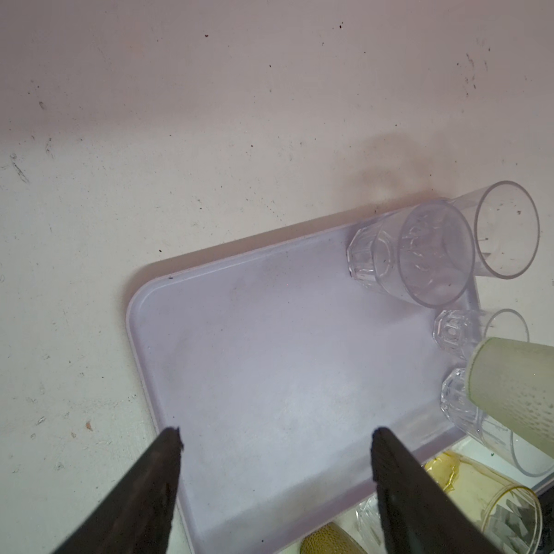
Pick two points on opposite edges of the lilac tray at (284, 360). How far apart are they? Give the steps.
True size ≈ 27.0 cm
Opposite edges: (260, 249), (339, 513)
Size in the image = √((339 - 260)² + (513 - 249)²) = 276 px
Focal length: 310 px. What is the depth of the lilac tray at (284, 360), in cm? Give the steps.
Depth = focal length · true size / size in the image = 310 · 27.0 / 276 = 30.3 cm
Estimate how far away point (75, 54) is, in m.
0.25
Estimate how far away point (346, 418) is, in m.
0.33
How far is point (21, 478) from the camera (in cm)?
24.3
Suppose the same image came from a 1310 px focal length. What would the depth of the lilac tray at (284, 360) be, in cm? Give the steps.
Depth = focal length · true size / size in the image = 1310 · 27.0 / 276 = 128.2 cm
